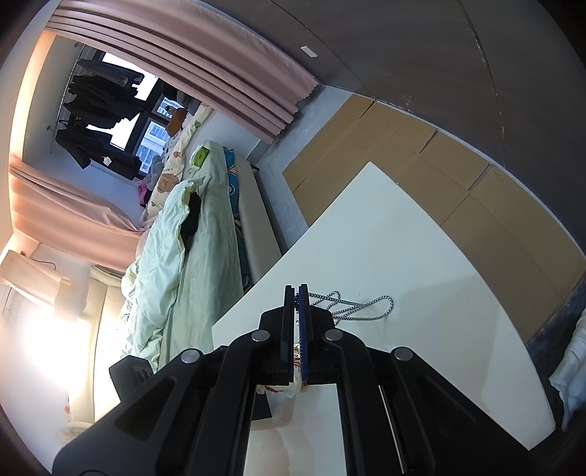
range the surface at (x=242, y=248) to the surface at (x=192, y=249) (metres) = 0.192
distance camera to the surface at (x=431, y=121) (metres) = 0.681
camera-to-surface at (x=192, y=249) distance (metres) = 0.780
